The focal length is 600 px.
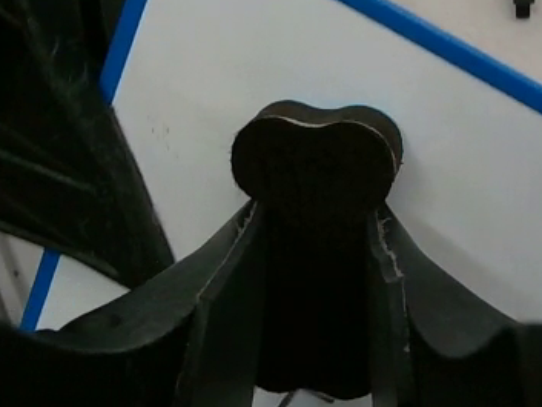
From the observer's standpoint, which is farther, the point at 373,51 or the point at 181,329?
the point at 373,51

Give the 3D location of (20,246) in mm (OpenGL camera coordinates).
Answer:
(-172, -29, -443)

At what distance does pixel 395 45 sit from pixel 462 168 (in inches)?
1.36

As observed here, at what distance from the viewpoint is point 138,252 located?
0.600 feet

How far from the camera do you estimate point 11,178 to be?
19.1 centimetres

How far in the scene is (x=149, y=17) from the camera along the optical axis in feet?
0.534

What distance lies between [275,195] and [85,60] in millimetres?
75

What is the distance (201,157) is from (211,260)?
0.068 m

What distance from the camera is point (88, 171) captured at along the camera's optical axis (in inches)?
7.02

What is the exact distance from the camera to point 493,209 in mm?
146

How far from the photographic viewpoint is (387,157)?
12.8 cm

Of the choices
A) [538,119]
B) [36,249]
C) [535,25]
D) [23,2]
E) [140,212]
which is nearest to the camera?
[538,119]

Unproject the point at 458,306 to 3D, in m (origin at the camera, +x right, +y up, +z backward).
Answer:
(0.026, -0.014, -0.083)

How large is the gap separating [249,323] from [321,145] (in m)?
0.041

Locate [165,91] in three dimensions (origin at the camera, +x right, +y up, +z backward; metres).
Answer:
(-0.029, 0.031, -0.168)

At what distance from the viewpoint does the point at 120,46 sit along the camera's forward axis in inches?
6.68

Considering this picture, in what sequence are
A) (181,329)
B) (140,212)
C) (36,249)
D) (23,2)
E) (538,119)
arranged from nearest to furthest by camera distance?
(181,329) < (538,119) < (23,2) < (140,212) < (36,249)

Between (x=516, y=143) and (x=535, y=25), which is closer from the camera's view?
(x=516, y=143)

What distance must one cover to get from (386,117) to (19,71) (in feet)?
0.343

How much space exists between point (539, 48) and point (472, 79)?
0.254 meters

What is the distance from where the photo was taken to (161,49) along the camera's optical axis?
16.4 cm

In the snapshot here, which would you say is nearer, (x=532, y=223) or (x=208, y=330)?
(x=208, y=330)

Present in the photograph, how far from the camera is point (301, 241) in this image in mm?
140
